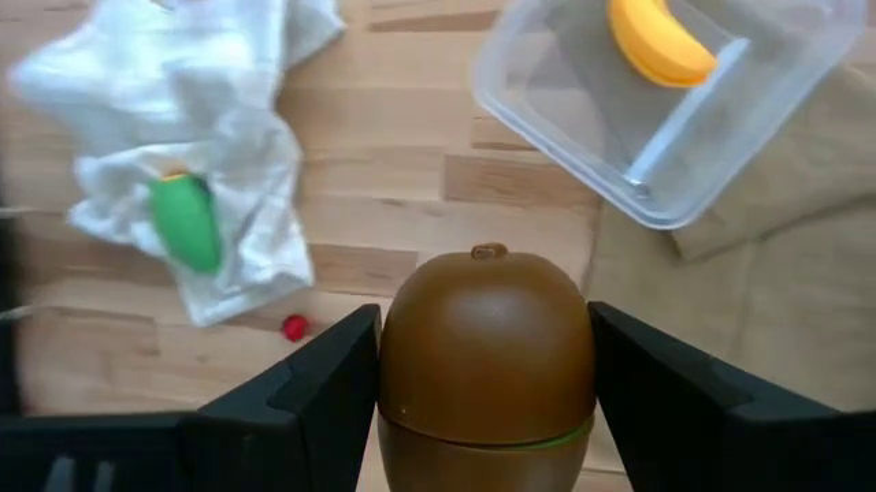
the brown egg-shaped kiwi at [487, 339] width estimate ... 4.4cm
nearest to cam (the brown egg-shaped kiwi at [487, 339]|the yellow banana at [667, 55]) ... the brown egg-shaped kiwi
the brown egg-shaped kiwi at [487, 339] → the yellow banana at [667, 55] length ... 29.1cm
